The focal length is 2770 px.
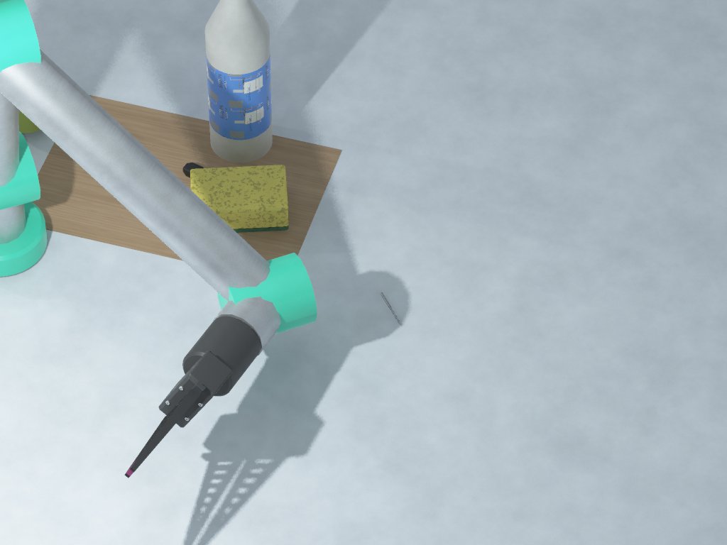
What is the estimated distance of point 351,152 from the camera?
3.377 m

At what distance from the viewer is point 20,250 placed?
321.8 centimetres

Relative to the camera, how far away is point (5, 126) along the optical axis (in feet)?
9.957

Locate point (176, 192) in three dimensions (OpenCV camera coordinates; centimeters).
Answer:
(-20.3, -8.7, 300.1)

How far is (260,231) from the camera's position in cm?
328.7

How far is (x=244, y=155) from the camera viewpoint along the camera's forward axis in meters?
3.353

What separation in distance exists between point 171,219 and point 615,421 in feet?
1.800

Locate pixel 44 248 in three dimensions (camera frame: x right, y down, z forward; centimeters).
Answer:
(-37.6, -2.8, 325.6)

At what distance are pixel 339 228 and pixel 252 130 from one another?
161 mm

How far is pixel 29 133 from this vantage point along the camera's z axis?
339.5 centimetres

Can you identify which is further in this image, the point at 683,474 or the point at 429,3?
the point at 429,3

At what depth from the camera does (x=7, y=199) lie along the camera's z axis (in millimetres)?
3159

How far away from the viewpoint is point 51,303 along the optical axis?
10.538 feet

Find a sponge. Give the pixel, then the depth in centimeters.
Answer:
[245, 196], 327.2 centimeters

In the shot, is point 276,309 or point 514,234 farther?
point 514,234

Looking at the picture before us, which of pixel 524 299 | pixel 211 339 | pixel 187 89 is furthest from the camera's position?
pixel 187 89

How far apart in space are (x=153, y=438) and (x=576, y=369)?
532mm

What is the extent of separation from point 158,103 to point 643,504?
0.834 meters
